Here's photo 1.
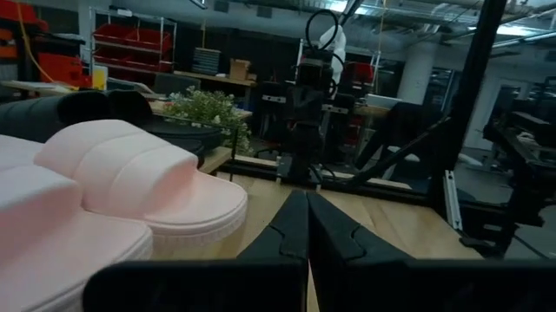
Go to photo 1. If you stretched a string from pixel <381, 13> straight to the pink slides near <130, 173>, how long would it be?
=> It's about 18.2 ft.
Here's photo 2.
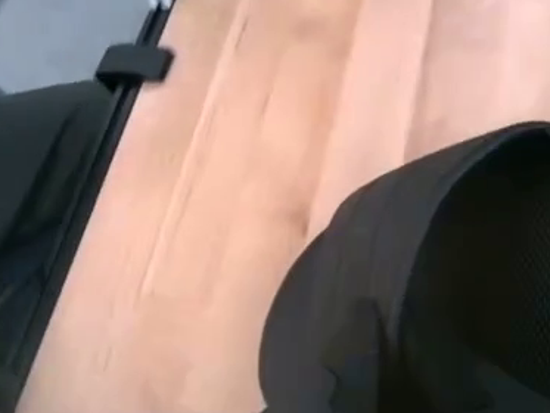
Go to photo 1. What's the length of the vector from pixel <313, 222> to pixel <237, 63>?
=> Roughly 16.5 ft.
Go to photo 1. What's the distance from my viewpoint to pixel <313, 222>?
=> Close to 0.3 ft.
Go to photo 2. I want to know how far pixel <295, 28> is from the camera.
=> I'd say 1.1 ft.
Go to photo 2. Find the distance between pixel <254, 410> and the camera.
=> Pixel <254, 410> sits about 0.7 ft away.
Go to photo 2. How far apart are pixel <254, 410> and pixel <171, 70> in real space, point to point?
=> Somewhere around 0.8 ft.
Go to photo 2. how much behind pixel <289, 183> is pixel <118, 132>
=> Around 0.2 ft, I think.
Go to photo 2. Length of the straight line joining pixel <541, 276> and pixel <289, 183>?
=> 0.5 ft
